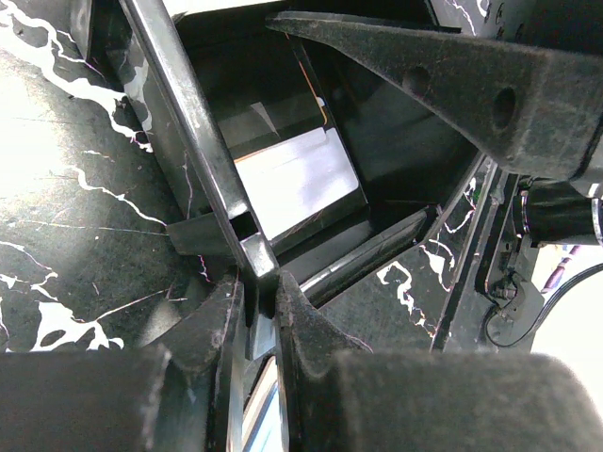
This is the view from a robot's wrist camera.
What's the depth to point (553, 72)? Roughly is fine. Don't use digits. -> Seven centimetres.
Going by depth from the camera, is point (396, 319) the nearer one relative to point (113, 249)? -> No.
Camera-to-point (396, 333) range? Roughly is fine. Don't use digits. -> Twenty-nine centimetres.
